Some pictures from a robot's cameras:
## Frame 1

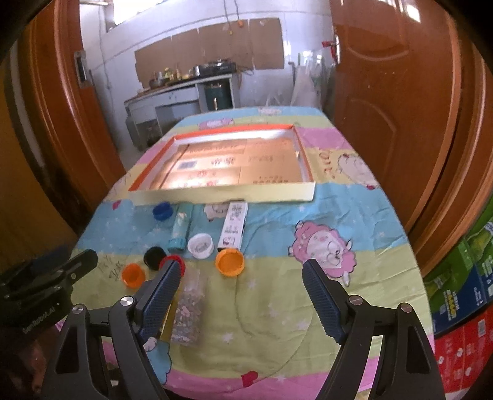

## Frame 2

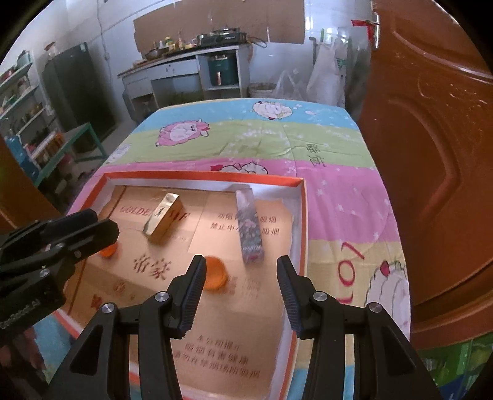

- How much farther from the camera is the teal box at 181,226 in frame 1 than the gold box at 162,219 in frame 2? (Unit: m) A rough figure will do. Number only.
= 0.05
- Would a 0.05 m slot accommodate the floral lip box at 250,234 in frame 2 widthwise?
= yep
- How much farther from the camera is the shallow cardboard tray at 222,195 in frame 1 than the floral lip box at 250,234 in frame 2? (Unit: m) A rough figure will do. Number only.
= 0.09
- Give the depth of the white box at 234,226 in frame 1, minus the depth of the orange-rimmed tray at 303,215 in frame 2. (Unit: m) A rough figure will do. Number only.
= 0.06
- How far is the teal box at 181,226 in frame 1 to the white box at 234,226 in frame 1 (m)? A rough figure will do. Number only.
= 0.07
